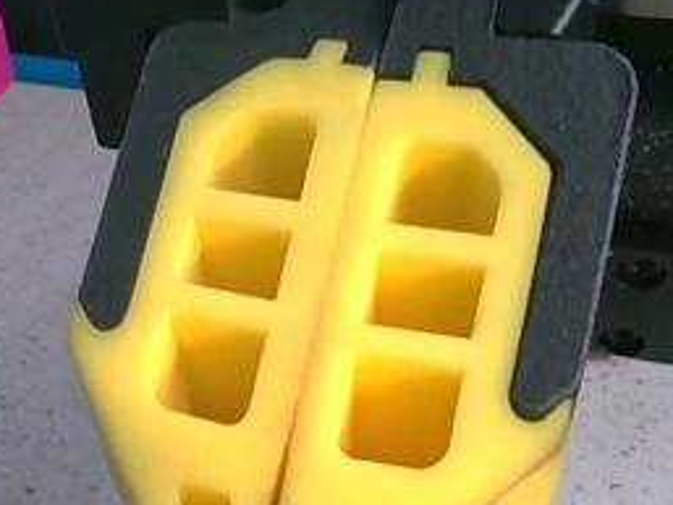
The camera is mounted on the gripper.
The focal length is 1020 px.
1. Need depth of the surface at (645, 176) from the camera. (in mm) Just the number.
140
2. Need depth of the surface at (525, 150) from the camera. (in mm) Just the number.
105
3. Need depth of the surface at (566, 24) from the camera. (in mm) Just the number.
111
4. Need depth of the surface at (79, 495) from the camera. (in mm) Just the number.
410
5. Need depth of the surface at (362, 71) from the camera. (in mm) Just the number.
110
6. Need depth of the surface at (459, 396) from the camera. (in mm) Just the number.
96
